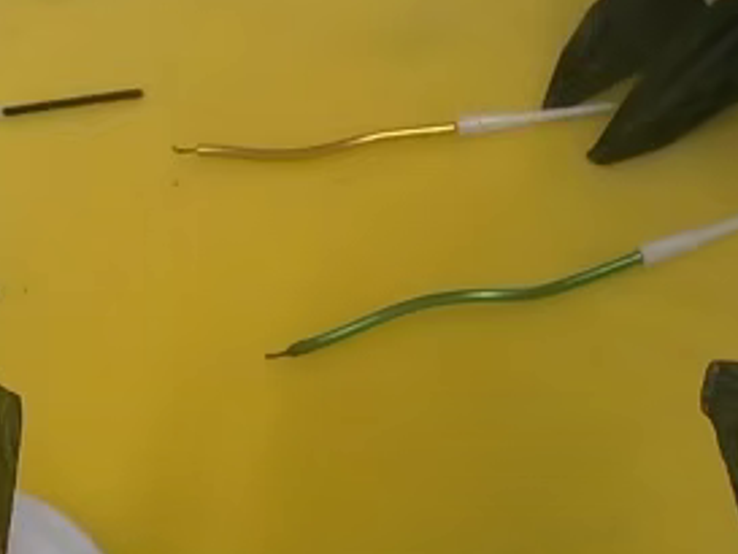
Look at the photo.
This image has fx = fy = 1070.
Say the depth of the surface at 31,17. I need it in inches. Maybe 15.4 in.
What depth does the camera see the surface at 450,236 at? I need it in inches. Roughly 11.1 in.
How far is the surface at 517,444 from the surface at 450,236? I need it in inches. Close to 2.6 in.
